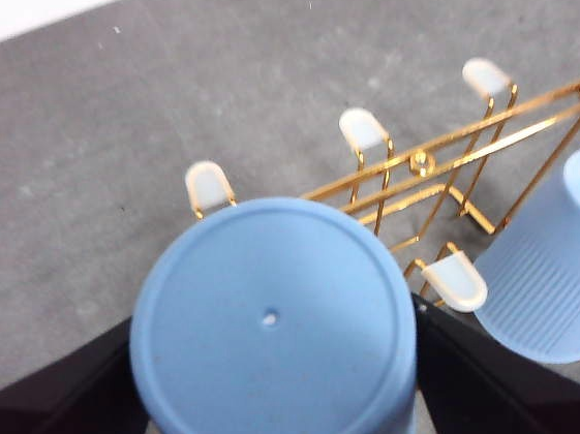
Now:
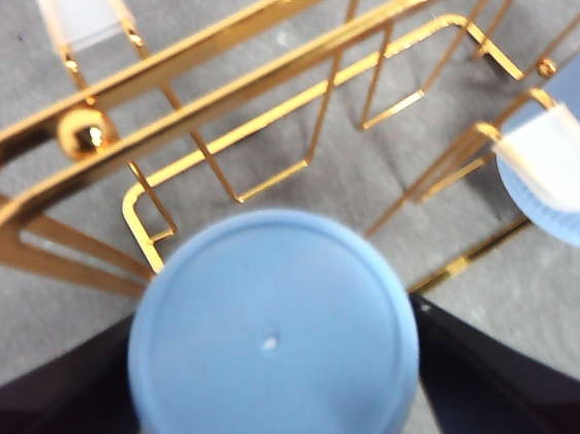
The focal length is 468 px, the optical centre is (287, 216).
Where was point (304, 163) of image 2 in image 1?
hidden
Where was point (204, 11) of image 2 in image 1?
[253, 188]
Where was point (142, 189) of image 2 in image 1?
hidden
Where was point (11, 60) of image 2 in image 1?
[116, 223]
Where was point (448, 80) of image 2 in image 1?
[434, 235]
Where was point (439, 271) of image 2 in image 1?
hidden
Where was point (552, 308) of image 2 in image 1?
hidden
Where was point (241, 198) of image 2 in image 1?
hidden
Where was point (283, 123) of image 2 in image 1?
hidden
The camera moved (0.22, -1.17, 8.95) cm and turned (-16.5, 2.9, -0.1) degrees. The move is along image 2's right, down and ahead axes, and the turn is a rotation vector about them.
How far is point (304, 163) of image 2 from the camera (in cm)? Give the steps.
Match in image 1: hidden, so can't triangulate
Depth ≈ 26.5 cm
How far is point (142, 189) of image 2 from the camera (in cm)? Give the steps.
Match in image 1: hidden, so can't triangulate
Depth ≈ 26.2 cm
